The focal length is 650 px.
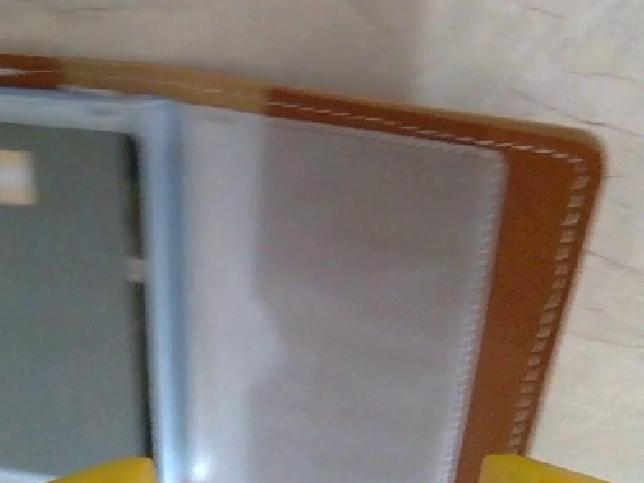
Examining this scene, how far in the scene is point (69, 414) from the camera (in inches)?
5.66

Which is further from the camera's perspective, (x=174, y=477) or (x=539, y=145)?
(x=174, y=477)

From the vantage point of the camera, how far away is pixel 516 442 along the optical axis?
0.128 m

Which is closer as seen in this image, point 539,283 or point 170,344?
point 539,283

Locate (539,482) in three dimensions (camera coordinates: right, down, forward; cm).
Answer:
(2.7, 3.0, 7.9)

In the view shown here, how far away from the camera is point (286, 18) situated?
0.119 meters

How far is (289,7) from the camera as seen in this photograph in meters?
0.118

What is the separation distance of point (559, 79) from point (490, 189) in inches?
1.15

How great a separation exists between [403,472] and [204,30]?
0.099 metres

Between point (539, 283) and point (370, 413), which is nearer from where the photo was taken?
point (539, 283)

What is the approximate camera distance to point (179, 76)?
4.86 inches

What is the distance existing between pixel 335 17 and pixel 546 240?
0.055 metres

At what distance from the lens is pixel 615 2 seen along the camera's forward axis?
0.113 metres

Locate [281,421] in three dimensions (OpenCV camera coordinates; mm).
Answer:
(-9, 38, 137)

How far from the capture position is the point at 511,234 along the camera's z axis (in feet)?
0.357

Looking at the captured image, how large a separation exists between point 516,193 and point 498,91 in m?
0.025

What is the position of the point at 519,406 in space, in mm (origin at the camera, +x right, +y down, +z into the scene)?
(38, 31, 123)

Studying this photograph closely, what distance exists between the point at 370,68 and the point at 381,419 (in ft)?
0.230

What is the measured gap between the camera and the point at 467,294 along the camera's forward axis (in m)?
0.115

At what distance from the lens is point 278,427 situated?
13.8 centimetres
